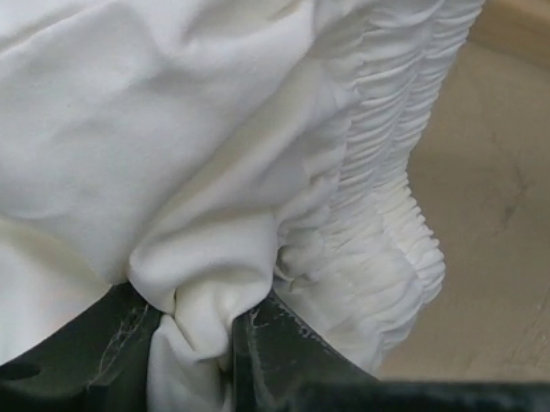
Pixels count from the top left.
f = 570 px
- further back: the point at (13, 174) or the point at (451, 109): the point at (451, 109)
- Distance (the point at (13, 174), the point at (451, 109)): 354 mm
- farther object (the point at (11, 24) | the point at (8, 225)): the point at (8, 225)
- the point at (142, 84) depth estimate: 80 mm
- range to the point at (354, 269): 143 mm
